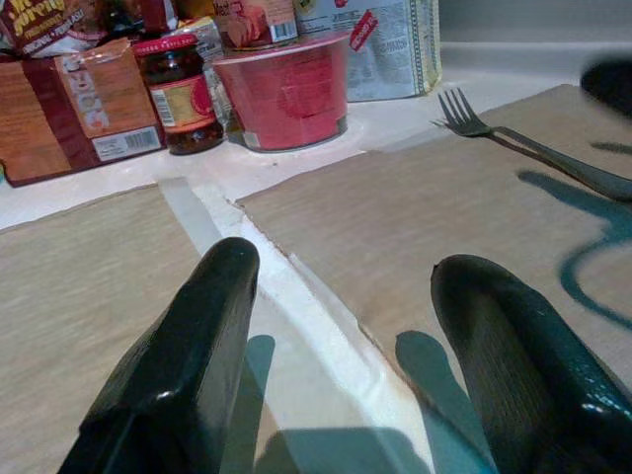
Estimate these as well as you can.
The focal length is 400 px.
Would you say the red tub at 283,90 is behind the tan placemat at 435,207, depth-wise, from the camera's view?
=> yep
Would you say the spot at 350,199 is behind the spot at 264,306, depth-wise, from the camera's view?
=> yep
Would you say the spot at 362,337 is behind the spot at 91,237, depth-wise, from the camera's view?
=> nope
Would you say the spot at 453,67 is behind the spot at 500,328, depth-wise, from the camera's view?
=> yep
